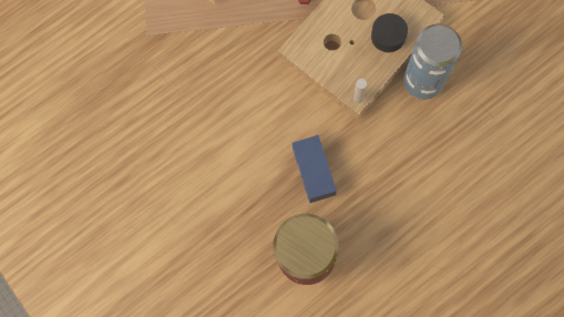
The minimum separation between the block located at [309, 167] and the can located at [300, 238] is 1.2 in.
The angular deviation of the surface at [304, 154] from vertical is 90 deg.
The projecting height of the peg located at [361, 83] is 2.4 in.
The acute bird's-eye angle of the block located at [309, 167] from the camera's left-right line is 73 deg.
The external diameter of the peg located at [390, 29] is 1.8 in.
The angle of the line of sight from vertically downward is 13 deg.
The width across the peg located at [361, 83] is 0.5 in.
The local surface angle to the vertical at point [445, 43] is 90 deg.
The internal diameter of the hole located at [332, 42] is 0.9 in.
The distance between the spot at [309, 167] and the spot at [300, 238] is 5.0 in.
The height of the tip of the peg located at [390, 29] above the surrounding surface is 0.9 in.
